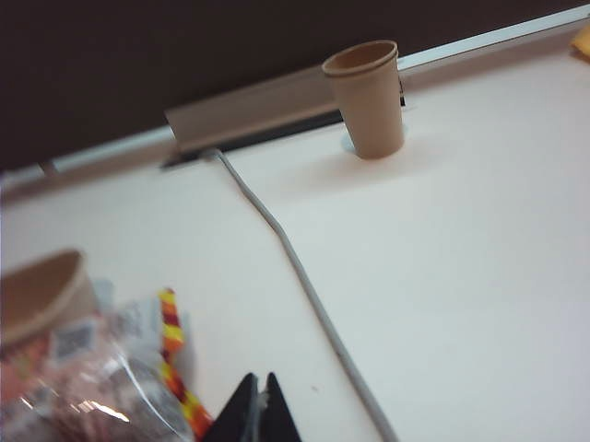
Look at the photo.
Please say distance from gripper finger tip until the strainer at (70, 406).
not found
